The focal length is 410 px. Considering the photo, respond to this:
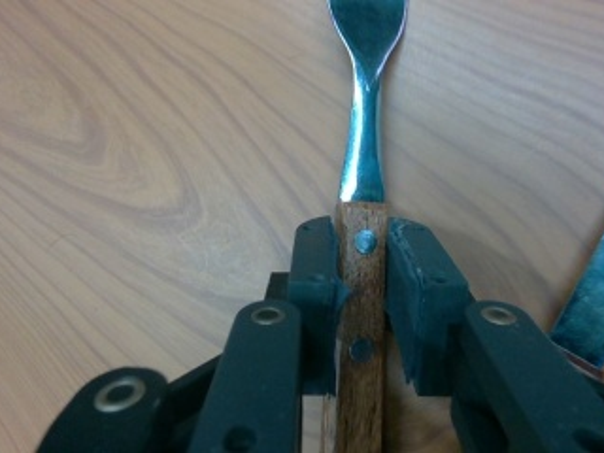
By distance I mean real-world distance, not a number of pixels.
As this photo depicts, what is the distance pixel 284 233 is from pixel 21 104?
0.410 feet

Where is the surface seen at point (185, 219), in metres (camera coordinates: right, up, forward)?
(-0.038, 0.002, 0.136)

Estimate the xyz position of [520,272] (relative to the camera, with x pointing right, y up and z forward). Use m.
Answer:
(0.056, -0.012, 0.101)

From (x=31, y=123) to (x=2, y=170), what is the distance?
22 millimetres

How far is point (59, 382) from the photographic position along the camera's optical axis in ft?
0.481

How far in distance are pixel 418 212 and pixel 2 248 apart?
0.155 m

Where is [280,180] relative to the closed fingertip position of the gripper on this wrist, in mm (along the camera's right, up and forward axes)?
(-22, 20, 15)

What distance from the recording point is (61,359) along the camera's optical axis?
5.80 inches

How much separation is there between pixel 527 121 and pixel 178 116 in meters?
0.108

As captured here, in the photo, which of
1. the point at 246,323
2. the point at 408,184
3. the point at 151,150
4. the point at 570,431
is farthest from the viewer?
the point at 151,150

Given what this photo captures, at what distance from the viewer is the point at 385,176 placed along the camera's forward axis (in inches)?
4.47

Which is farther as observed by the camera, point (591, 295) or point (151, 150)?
point (151, 150)

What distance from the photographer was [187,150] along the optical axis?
139 mm

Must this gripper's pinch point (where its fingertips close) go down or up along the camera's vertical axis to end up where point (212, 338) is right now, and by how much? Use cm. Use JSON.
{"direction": "down", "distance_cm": 2.8}

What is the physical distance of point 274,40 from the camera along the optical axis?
0.133m

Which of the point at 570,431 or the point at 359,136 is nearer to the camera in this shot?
the point at 570,431

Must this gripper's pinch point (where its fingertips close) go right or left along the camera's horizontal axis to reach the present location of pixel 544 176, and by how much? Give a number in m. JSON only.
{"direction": "right", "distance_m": 0.047}

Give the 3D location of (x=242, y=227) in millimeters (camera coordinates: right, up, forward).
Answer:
(-18, 0, 129)

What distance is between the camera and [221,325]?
0.127 meters

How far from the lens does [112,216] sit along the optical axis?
14.6 cm

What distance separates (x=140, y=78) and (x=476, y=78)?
0.372 feet

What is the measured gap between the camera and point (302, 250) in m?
0.083

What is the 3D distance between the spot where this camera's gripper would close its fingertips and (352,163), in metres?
0.027

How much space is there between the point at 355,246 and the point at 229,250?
0.173 feet

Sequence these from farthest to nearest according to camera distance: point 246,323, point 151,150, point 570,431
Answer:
point 151,150 → point 246,323 → point 570,431

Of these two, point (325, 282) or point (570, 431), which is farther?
point (325, 282)

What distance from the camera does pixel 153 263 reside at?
0.453 feet
